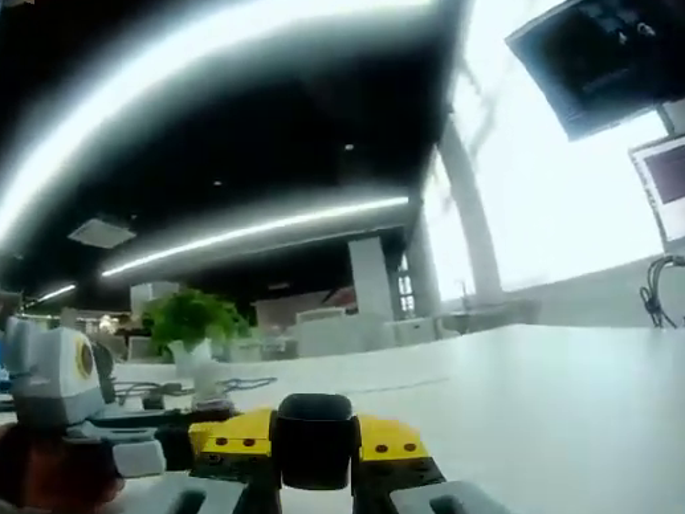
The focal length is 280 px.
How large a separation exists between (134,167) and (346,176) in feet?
8.025

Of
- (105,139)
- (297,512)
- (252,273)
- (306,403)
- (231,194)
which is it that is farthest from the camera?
(252,273)

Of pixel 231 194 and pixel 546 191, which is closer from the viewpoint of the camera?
pixel 546 191

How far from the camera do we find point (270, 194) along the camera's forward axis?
11.009ft

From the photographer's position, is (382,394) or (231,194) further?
(231,194)

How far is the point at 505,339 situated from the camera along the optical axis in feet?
2.207

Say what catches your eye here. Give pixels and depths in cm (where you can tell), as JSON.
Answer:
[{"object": "black cap", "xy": [314, 439], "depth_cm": 8.6}, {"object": "potted plant", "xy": [198, 330], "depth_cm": 79.0}, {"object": "white table", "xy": [579, 417]}]

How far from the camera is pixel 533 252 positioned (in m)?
1.280

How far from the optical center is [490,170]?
1.604 m

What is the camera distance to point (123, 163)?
205.9 cm

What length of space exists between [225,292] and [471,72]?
185.21 inches

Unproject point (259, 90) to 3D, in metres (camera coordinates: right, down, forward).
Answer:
(-0.641, -1.352, 1.896)

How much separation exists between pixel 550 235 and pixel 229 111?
242.4 centimetres

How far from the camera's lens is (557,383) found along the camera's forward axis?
0.838ft

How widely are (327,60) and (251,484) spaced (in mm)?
2317

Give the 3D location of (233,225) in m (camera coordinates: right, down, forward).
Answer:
(-1.563, -0.471, 3.843)

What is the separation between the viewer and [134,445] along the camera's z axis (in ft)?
0.318

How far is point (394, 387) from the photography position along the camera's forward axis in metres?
0.453
